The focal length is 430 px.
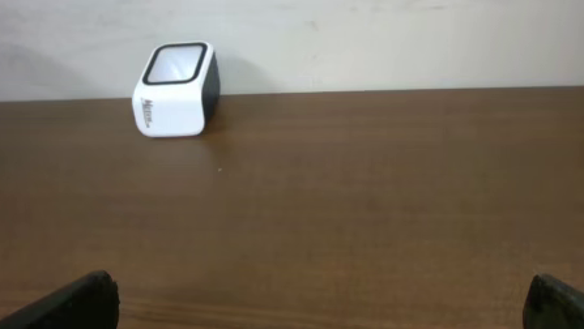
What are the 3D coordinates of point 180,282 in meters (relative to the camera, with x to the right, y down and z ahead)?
(-0.085, 0.091, 0.339)

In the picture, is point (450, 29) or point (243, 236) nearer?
point (243, 236)

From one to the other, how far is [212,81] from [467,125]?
33.4 centimetres

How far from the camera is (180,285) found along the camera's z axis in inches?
13.25

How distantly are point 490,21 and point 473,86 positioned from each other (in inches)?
3.69

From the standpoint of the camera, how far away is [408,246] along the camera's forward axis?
0.341 m

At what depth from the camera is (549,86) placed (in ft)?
1.853

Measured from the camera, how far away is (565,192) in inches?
14.70

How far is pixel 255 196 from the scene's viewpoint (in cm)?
42.3

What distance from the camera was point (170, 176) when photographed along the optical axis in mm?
472

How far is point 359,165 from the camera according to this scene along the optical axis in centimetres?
45.0

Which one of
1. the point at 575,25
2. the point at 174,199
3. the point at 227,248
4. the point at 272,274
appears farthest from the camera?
the point at 575,25

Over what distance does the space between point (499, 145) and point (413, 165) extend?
10.4 centimetres

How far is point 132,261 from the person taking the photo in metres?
0.367

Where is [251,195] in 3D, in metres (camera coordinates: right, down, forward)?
(-0.039, 0.030, 0.426)

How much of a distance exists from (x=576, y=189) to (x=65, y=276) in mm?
450

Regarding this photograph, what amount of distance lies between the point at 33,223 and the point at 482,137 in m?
0.477

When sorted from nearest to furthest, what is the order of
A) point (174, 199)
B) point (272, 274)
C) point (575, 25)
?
point (272, 274) → point (174, 199) → point (575, 25)

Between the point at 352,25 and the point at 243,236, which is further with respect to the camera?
the point at 352,25

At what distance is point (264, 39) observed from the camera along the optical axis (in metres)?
0.602

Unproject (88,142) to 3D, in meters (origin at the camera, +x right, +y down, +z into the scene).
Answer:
(-0.264, -0.029, 0.567)

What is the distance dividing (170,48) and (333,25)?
0.743ft
